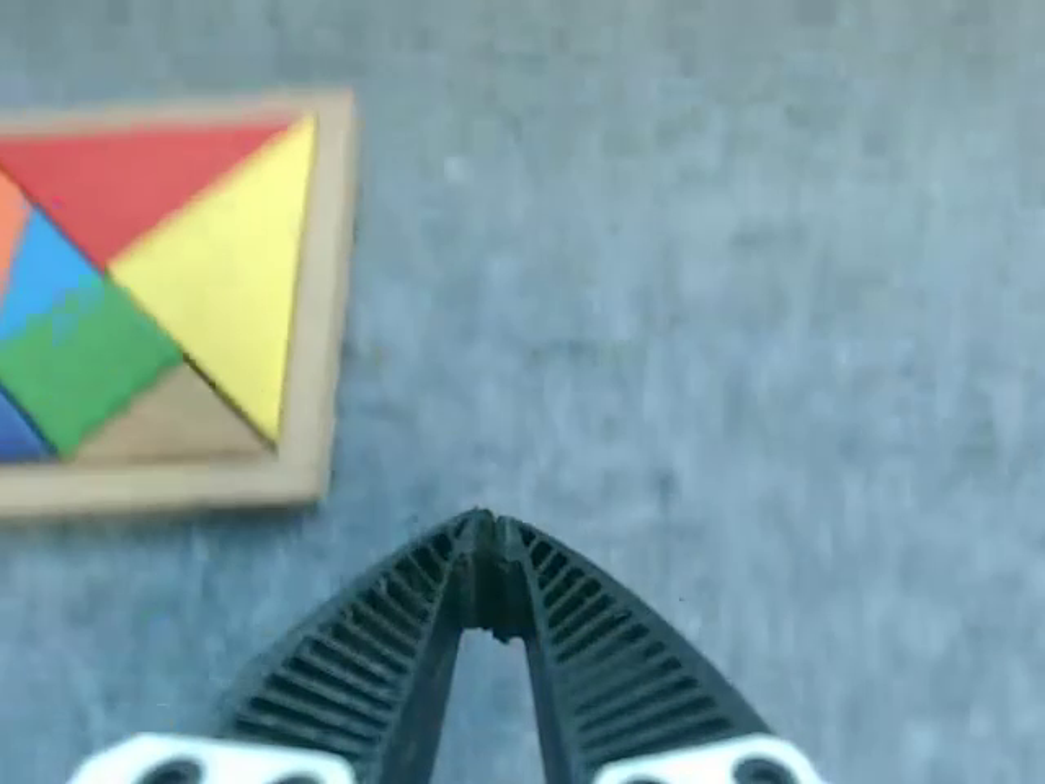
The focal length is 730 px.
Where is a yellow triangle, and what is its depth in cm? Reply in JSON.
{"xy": [216, 270], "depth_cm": 18.4}
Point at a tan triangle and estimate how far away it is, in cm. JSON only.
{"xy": [175, 420], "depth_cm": 16.8}
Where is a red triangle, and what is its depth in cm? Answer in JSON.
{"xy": [106, 187], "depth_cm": 19.7}
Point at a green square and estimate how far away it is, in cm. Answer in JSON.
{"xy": [95, 351], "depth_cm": 17.5}
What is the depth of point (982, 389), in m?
0.17
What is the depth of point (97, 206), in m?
0.19
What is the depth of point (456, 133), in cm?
21.1
